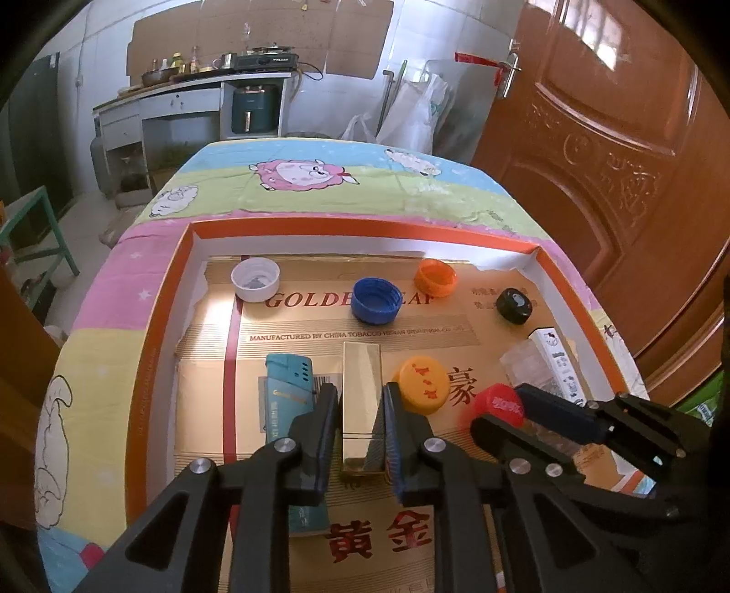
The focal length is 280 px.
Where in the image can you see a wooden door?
(616, 137)

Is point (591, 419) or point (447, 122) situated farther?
point (447, 122)

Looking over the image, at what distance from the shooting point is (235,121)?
1.126 m

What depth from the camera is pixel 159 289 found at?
0.116m

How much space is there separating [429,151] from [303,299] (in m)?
1.316

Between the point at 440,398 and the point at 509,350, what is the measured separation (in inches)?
2.52

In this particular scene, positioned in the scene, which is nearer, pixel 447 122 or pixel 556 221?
pixel 556 221

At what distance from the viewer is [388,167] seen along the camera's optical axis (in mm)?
355

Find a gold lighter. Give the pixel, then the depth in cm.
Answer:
(361,388), 11.8 cm

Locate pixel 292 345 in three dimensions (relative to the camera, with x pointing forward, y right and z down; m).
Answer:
(0.148, -0.038, 0.014)

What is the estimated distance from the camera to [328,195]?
270 mm

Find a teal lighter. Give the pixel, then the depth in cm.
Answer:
(288, 388), 11.7 cm

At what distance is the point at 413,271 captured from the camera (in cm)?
20.7

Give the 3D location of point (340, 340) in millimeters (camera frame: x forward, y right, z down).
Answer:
(155, -12, 12)

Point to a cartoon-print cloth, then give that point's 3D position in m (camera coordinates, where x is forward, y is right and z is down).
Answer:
(320, 183), at (0.288, -0.048, -0.153)

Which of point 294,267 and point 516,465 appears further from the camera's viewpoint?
point 294,267

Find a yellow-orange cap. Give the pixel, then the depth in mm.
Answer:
[422, 383], 131 mm

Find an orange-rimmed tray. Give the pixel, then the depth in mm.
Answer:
(151, 347), 103 mm

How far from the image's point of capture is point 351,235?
190mm

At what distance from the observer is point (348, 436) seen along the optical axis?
4.13 inches

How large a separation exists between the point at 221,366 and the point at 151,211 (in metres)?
0.211

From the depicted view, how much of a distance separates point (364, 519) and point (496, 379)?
111 millimetres

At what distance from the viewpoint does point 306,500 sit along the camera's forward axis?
6.7cm
